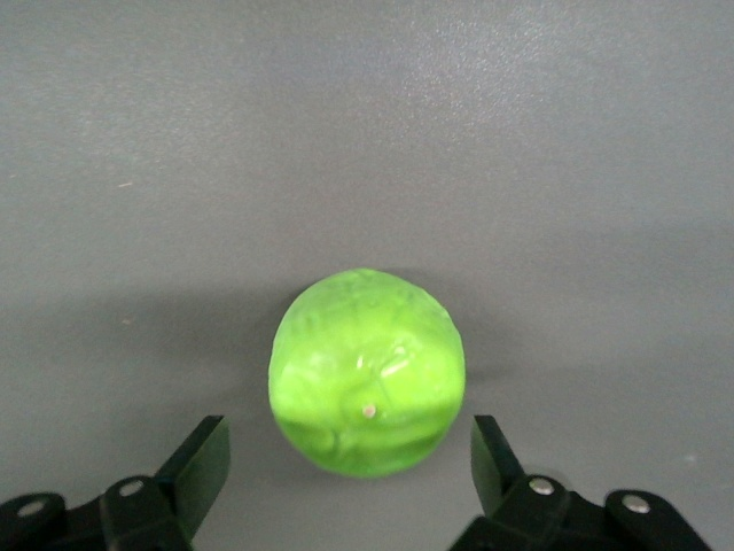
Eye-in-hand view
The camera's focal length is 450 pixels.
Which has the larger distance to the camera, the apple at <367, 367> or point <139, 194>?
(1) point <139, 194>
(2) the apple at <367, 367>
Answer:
1
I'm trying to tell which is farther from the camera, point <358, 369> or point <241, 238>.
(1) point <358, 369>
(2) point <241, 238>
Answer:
2
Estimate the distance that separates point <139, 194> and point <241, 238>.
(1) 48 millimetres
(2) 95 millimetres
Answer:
1
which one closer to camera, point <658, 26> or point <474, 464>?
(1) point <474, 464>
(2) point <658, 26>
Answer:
1
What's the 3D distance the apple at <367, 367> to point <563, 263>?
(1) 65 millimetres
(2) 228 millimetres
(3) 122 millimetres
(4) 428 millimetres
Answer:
3
